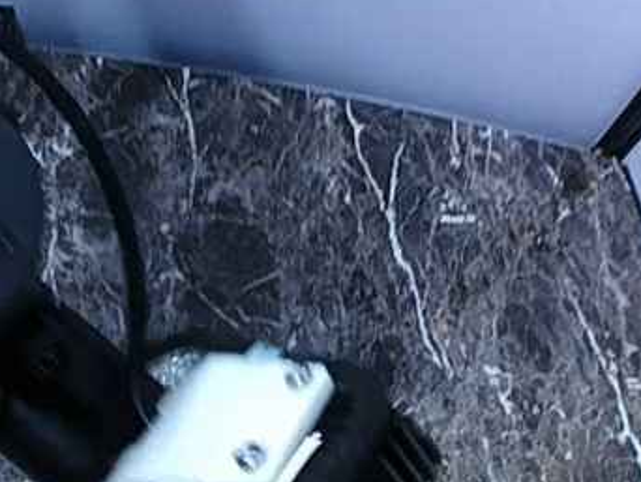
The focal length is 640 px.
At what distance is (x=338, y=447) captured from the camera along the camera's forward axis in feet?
0.452

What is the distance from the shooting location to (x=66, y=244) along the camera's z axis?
454 millimetres

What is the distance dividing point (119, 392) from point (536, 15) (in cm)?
57.8

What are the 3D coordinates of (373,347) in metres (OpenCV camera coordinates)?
(0.041, 0.081, 0.486)

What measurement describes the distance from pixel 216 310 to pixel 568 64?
0.478 metres

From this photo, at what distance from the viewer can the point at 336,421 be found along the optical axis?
146 millimetres

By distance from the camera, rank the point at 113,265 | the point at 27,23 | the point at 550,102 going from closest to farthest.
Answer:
1. the point at 113,265
2. the point at 27,23
3. the point at 550,102

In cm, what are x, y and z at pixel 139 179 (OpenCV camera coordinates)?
(-14.7, -5.0, 50.8)

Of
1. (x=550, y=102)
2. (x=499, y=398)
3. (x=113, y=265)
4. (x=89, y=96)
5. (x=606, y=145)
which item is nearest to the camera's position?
(x=113, y=265)

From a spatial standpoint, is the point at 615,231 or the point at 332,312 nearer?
the point at 332,312

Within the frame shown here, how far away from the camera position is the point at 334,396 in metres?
0.154

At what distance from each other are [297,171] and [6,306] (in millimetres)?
447

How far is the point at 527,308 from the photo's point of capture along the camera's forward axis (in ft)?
1.810

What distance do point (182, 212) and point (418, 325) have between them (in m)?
0.209

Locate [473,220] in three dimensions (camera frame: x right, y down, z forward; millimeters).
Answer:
(143, -19, 591)

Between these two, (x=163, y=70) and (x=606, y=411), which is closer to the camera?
(x=606, y=411)

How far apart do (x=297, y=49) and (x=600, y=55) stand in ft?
1.118

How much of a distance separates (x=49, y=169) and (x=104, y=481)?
14.42 inches

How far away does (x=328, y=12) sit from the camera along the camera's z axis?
1.968 ft

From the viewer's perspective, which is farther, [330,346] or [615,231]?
[615,231]

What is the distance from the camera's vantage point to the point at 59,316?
19.3 cm

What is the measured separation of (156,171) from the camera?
51.7cm

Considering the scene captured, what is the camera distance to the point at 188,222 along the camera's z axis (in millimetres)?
499
